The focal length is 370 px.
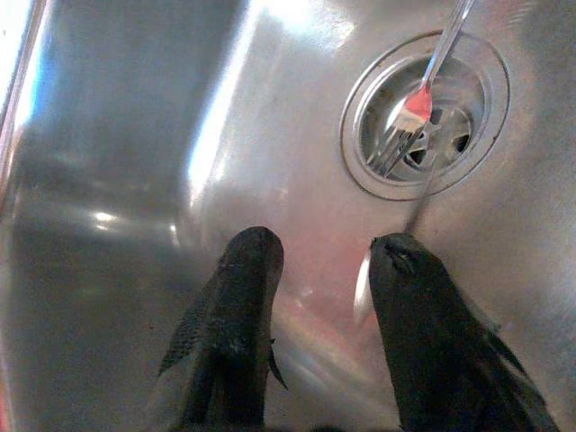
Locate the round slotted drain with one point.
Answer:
(443, 142)

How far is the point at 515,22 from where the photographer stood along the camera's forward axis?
19.4cm

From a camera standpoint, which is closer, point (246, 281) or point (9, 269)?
point (246, 281)

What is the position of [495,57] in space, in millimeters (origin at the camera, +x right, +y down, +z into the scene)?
(114, -89, 201)

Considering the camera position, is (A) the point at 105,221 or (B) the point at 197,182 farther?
(B) the point at 197,182

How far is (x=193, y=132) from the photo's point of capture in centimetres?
31.5

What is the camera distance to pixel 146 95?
0.285m

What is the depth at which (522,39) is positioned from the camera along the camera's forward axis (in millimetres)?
193

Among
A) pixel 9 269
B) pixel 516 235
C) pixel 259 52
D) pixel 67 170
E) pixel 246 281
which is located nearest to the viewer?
pixel 246 281

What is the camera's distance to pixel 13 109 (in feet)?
0.800

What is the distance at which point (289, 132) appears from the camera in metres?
0.284

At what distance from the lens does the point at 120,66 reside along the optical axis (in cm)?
26.7

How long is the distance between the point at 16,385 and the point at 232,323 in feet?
0.477

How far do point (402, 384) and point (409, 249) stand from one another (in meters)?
0.029

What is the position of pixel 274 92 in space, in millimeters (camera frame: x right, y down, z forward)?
(-13, -103, 298)

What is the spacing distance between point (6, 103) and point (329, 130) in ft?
0.809

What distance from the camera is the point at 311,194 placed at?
0.269 m

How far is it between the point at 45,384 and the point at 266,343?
140 millimetres
